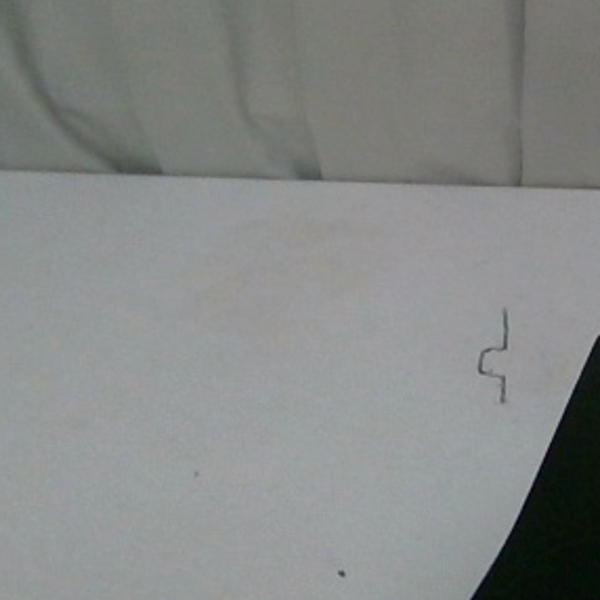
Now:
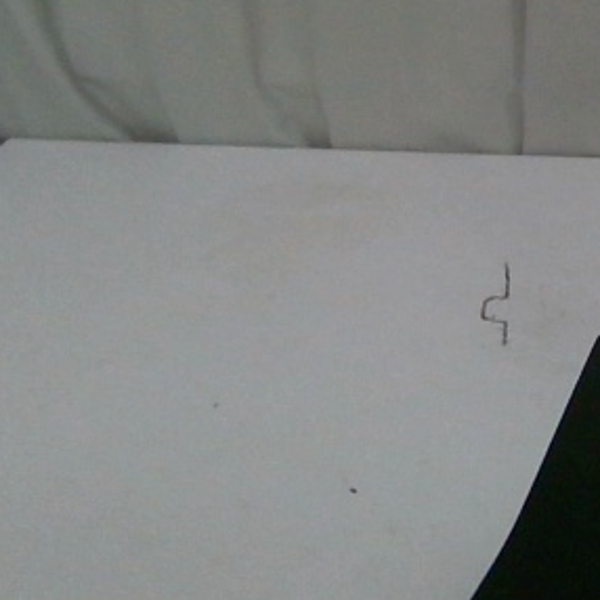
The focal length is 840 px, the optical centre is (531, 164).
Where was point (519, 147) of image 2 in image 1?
[518, 179]
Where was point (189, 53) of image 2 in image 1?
[171, 84]
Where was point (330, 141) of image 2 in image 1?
[321, 173]
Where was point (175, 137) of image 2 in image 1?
[159, 169]
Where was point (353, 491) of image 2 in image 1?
[341, 574]
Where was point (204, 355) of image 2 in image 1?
[185, 415]
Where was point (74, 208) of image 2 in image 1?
[52, 248]
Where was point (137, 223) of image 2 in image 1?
[117, 264]
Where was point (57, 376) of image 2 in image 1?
[29, 440]
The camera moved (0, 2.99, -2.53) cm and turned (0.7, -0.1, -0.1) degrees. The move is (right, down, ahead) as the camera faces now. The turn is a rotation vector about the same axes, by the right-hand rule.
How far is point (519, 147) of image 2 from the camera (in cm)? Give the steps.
Same point in image 1: (518, 179)
Lens distortion: small
Without the rotation = (518, 179) rotated by (-0.7, 0.1, 0.1) degrees = (519, 189)
Parallax in y = 189 − 147 = 42 px
Pixels from centre = 189 − 164 = 25 px
Depth = (focal length × move down − pixels from centre × move ahead) ÷ parallax = (840 × 2.99 − 25 × (-2.53)) ÷ 42 = (2511.6 − (-63.25)) ÷ 42 = 2574.85 ÷ 42 = 61.3 cm
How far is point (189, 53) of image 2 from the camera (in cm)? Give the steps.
Same point in image 1: (171, 84)
Lens distortion: small
Without the rotation = (171, 84) rotated by (-0.7, 0.1, 0.1) degrees = (173, 94)
Parallax in y = 94 − 53 = 41 px
Pixels from centre = 94 − 164 = -70 px
Depth = (focal length × move down − pixels from centre × move ahead) ÷ parallax = (840 × 2.99 − (-70) × (-2.53)) ÷ 41 = (2511.6 − 177.1) ÷ 41 = 2334.5 ÷ 41 = 56.9 cm
